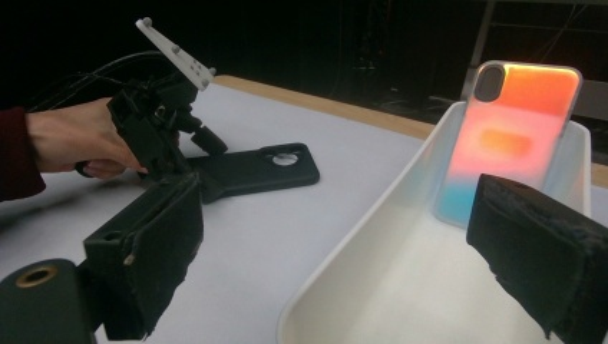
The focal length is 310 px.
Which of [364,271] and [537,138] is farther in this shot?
[537,138]

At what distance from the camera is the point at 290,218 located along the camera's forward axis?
29.9cm

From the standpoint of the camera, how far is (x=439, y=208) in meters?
0.287

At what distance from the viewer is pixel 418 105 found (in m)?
1.828

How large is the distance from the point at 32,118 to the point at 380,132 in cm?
39.3

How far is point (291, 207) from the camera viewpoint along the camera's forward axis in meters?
0.311

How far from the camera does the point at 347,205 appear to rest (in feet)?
1.024

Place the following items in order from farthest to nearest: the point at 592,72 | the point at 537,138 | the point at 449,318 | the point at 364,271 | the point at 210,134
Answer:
the point at 592,72
the point at 210,134
the point at 537,138
the point at 449,318
the point at 364,271

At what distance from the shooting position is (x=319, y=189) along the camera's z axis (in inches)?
13.14

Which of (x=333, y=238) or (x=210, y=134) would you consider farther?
(x=210, y=134)

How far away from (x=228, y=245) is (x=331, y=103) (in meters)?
0.380

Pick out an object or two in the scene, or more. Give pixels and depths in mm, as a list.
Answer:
- pink-and-blue phone case (514,135): 259 mm

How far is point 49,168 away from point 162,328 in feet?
0.674

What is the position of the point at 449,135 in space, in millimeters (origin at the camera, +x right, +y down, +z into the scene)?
(136, -33, 288)

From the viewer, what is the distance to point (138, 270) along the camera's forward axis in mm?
61

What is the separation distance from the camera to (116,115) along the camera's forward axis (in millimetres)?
272

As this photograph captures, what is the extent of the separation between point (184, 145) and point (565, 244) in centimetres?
41.9

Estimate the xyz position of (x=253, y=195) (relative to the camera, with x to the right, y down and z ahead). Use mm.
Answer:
(-53, 26, 328)
